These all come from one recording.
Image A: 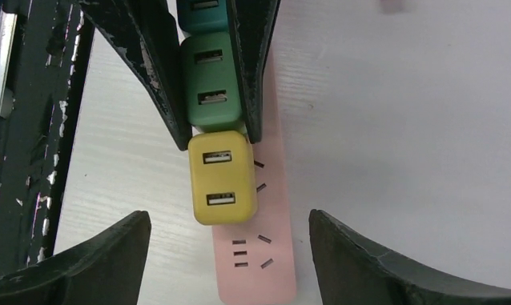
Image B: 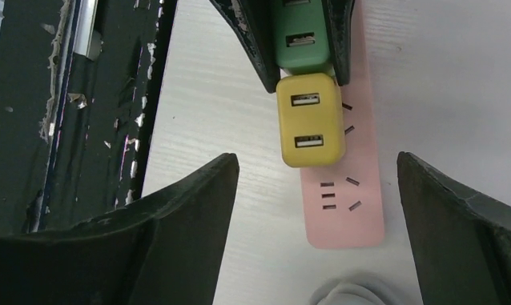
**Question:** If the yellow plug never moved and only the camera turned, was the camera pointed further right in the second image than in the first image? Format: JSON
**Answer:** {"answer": "no"}

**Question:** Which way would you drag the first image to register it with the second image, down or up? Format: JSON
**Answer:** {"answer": "up"}

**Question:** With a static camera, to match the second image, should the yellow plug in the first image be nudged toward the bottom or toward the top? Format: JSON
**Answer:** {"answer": "toward the top"}

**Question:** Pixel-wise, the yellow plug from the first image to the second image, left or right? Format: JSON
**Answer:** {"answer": "right"}

